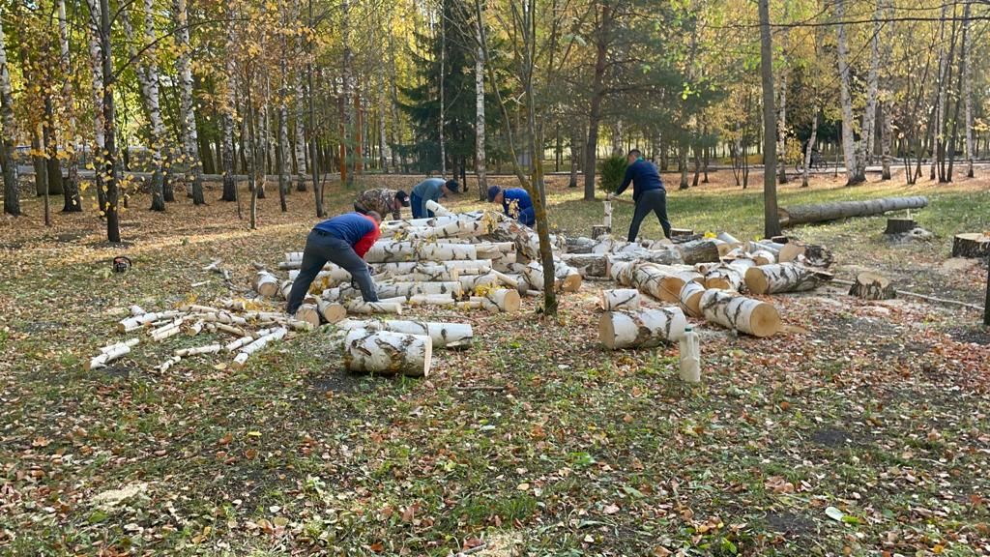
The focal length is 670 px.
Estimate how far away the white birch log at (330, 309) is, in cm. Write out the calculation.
Opposite edges: (317, 310), (347, 310)
Physical size ≈ 31.8 cm
Size in pixels = 347 − 317 = 30 px
Depth = focal length × physical size ÷ size in pixels = 670 × 31.8 ÷ 30 = 710.2 cm
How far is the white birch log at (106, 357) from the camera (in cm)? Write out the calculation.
Opposite edges: (88, 368), (128, 346)
Physical size ≈ 38.0 cm
Size in pixels = √((128 − 88)² + (368 − 346)²) = 46 px
Depth = focal length × physical size ÷ size in pixels = 670 × 38.0 ÷ 46 = 553.5 cm
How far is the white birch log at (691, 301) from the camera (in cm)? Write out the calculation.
Opposite edges: (693, 281), (693, 317)
Physical size ≈ 38.4 cm
Size in pixels = 317 − 281 = 36 px
Depth = focal length × physical size ÷ size in pixels = 670 × 38.4 ÷ 36 = 714.7 cm
